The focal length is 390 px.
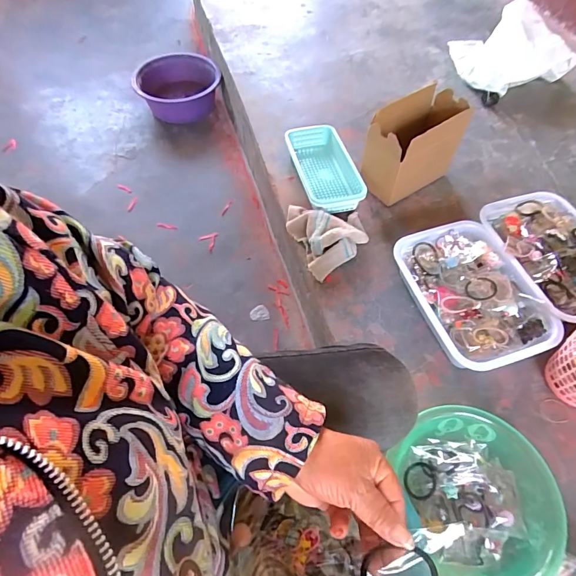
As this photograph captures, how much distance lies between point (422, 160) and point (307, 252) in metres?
0.311

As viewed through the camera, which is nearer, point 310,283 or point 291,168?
point 310,283

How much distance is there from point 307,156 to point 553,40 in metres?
0.782

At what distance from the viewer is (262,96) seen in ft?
3.701

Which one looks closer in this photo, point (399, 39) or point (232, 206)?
point (232, 206)

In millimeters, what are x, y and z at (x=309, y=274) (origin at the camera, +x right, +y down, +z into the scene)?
(45, -29, 803)

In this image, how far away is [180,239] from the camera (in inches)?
42.89

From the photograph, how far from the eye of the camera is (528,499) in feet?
1.879

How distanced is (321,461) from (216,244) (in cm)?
86.0

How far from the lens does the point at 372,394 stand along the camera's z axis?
414 millimetres

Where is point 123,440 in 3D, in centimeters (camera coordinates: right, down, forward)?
(-8.8, 8.2, 20.7)

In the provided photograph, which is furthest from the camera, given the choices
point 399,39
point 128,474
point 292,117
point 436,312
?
point 399,39

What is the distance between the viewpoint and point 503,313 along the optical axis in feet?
2.244

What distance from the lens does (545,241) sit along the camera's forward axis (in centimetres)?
74.0

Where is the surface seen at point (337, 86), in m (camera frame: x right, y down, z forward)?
(0.144, -0.589, 1.131)

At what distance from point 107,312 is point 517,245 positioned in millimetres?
770

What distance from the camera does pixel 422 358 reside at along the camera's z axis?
715 millimetres

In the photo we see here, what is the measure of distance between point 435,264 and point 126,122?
47.13 inches

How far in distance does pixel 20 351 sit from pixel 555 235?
0.871 m

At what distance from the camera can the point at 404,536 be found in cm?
29.1

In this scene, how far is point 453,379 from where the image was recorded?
69.7cm

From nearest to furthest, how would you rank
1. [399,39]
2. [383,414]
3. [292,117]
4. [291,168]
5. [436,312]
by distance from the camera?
1. [383,414]
2. [436,312]
3. [291,168]
4. [292,117]
5. [399,39]

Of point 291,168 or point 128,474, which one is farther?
point 291,168
